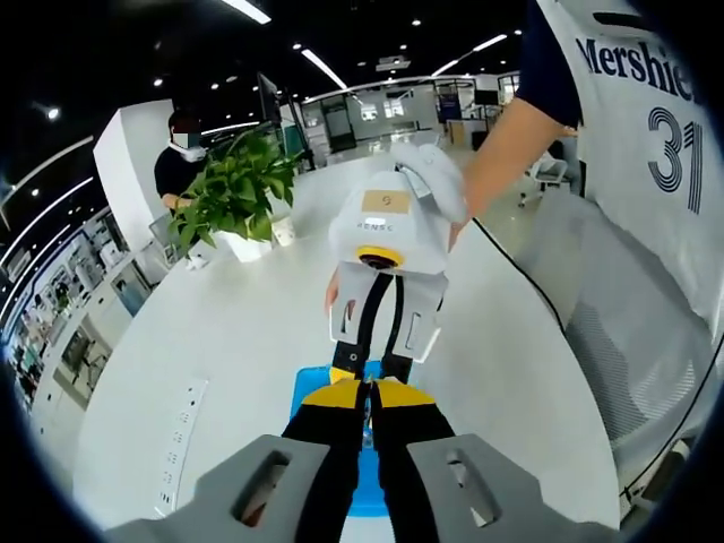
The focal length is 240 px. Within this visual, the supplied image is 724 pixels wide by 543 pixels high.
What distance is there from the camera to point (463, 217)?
0.427ft

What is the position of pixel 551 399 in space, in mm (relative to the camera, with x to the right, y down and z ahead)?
(220, 150, 189)

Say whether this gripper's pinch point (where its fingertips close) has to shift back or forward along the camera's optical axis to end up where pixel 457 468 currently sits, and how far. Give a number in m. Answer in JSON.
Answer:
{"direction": "back", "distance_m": 0.072}

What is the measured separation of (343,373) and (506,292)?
12.03 inches

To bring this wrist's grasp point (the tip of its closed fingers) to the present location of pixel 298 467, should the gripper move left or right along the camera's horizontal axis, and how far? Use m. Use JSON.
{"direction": "left", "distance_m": 0.020}

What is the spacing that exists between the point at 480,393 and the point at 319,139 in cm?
652.3

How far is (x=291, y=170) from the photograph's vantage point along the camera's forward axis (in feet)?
1.825

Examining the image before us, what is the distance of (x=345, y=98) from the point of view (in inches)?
190.61

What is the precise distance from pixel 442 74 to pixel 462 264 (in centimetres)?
633.4

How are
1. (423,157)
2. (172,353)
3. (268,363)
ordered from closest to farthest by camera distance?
(423,157), (268,363), (172,353)

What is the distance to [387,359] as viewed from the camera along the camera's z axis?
16.7cm

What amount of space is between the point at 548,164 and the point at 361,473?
2.508m

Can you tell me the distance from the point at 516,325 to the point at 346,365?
26.0cm

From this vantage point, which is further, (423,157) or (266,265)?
(266,265)

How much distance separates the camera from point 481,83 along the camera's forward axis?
376.3cm

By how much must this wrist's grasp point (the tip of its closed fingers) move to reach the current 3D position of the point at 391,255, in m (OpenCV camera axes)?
(0.010, -0.068, 0.010)

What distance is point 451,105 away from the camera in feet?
14.923

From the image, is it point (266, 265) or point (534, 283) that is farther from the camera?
point (266, 265)

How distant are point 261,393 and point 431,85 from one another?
654.8 cm

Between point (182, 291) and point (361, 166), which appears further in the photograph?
point (361, 166)

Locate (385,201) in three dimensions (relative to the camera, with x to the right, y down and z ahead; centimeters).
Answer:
(1.0, -3.7, 12.1)

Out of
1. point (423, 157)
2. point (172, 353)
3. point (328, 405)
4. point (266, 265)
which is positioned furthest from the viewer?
point (266, 265)

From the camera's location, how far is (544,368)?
0.225 metres

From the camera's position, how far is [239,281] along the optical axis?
1.856ft

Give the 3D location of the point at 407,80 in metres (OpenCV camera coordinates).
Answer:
(1.022, -4.739, 4.411)

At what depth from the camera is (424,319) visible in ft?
0.549

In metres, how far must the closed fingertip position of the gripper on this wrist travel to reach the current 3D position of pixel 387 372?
0.053
